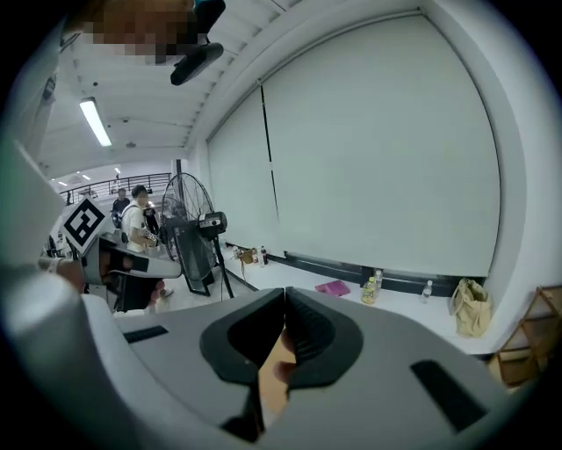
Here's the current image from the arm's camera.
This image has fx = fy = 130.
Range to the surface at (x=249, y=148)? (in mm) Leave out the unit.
1430

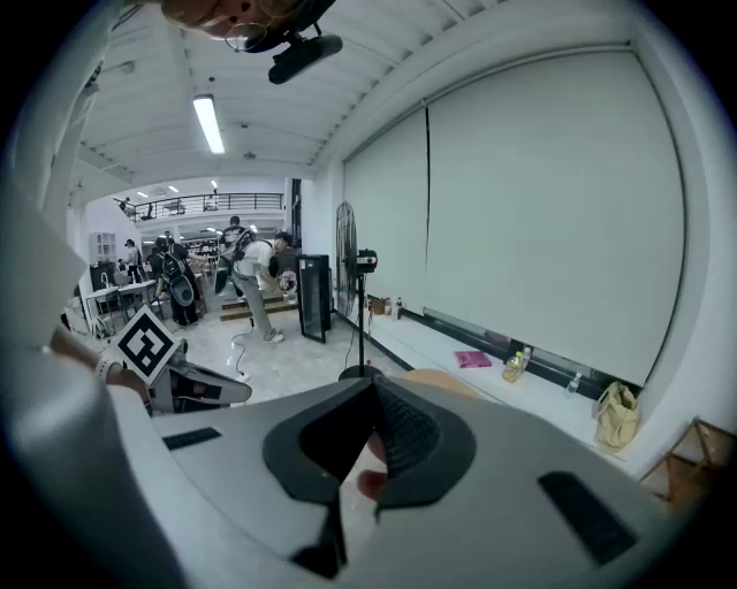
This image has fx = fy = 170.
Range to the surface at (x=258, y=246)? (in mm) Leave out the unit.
1859

